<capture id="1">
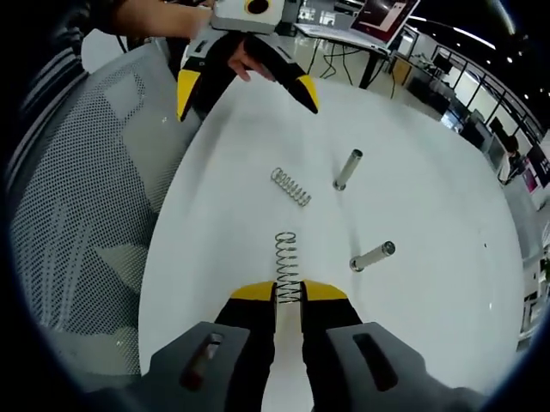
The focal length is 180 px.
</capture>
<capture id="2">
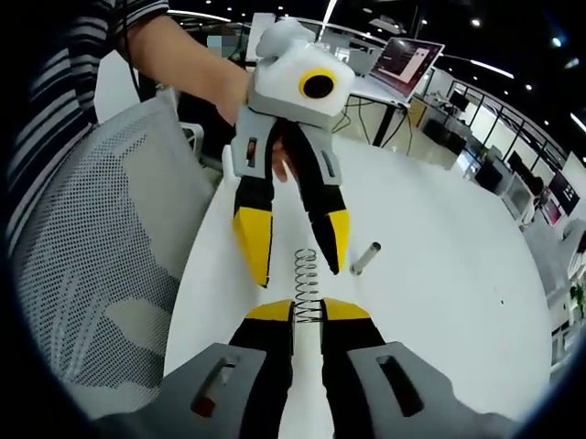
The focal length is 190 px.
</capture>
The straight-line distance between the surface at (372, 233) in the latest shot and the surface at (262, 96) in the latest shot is twenty-four centimetres.
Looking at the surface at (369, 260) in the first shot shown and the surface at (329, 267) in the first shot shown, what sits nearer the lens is the surface at (369, 260) in the first shot shown.
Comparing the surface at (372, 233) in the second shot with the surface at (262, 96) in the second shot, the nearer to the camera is the surface at (262, 96) in the second shot.
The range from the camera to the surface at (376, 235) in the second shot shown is twenty-eight centimetres.
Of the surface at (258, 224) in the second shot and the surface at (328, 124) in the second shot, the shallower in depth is the surface at (258, 224) in the second shot.
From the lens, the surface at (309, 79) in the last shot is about eleven centimetres away.
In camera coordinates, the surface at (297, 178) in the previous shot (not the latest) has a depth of twenty-two centimetres.
